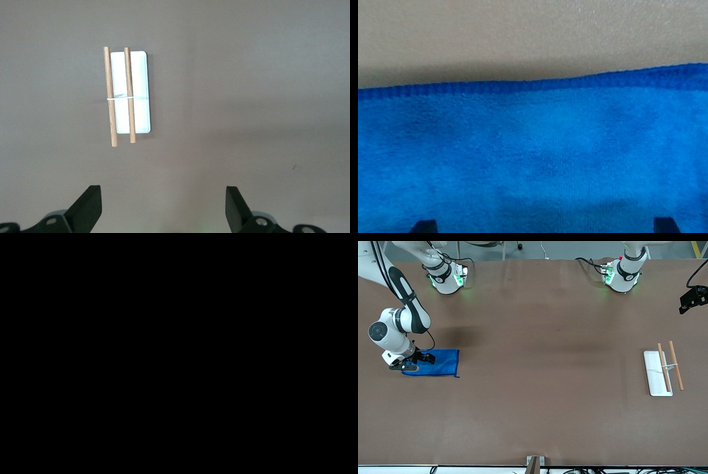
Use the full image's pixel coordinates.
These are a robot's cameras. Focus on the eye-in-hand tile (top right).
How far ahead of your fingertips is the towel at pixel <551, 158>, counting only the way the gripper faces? around 0.7 cm
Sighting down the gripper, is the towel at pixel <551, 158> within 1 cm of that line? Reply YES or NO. NO
